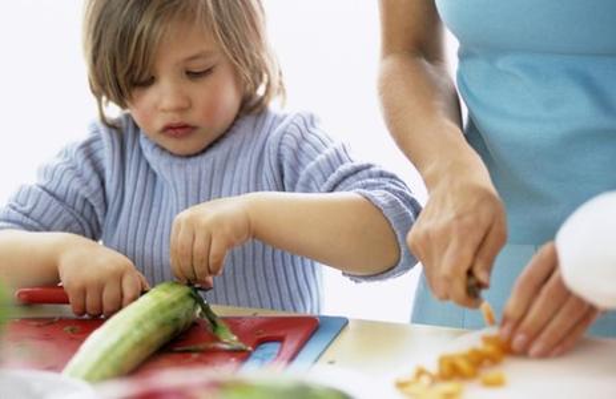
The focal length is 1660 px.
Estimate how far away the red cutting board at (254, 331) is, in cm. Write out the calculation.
Opposite edges: (0, 346), (304, 344)
Physical size ≈ 23.7 cm
Apparent size = √((304 - 0)² + (346 - 344)²) = 304 px
Distance = focal length × physical size / apparent size = 1660 × 23.7 / 304 = 129.4 cm
